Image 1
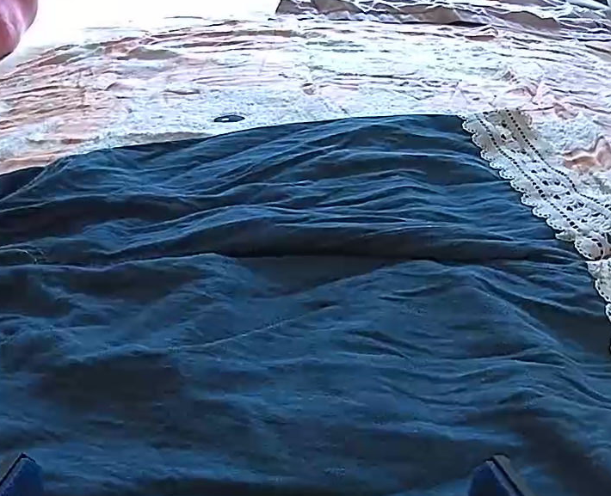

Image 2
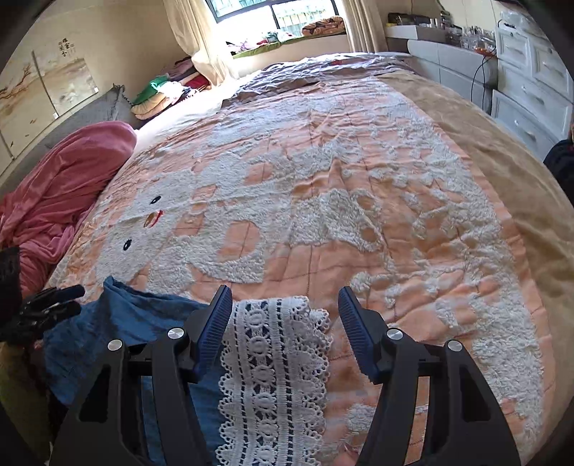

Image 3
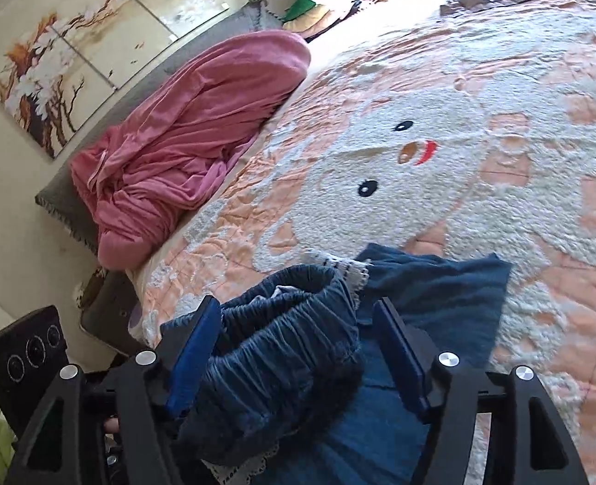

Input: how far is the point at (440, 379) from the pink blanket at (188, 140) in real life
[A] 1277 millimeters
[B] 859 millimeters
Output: B
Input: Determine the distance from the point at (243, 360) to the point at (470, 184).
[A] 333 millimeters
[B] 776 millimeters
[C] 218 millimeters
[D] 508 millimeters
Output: C
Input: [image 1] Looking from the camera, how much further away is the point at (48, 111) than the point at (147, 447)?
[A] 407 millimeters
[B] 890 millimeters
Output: A
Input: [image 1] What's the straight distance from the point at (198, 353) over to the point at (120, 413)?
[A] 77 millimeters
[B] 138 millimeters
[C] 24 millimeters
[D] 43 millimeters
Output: D
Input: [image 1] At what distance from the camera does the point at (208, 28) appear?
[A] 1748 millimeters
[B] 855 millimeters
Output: B
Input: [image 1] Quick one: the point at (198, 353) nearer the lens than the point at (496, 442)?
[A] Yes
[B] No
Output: B
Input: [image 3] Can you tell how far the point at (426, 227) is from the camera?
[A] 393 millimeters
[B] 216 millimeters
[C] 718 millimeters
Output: B
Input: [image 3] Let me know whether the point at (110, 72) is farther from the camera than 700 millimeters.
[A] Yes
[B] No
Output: A
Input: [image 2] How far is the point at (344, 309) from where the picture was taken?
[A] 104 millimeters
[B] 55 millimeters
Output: A
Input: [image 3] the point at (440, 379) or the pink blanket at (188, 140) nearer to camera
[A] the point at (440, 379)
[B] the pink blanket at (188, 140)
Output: A
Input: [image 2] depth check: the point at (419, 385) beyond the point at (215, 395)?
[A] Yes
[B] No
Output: B
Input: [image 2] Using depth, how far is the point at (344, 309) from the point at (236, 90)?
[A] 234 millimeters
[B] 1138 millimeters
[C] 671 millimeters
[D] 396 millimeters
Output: B
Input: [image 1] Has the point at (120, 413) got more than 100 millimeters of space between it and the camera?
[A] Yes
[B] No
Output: A
